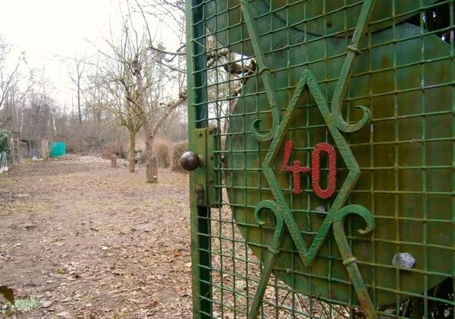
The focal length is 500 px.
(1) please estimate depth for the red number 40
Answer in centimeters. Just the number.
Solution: 99.2
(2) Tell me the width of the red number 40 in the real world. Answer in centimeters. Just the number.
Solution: 11.7
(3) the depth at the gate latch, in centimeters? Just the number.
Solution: 107.9
